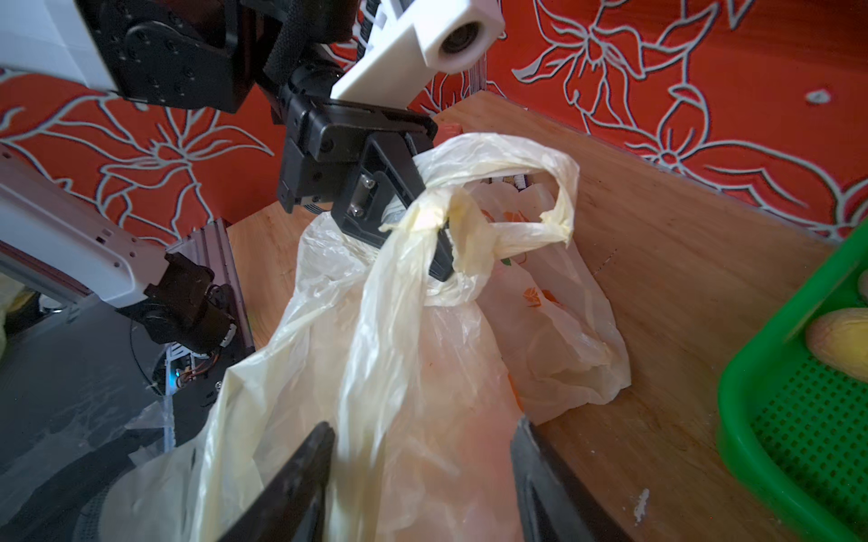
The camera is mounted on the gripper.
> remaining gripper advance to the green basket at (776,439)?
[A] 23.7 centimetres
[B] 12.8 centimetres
B
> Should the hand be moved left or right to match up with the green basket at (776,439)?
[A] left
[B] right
B
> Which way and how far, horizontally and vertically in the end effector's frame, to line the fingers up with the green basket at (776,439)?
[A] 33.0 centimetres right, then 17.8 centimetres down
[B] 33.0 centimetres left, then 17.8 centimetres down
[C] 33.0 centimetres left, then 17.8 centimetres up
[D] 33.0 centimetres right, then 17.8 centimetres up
A
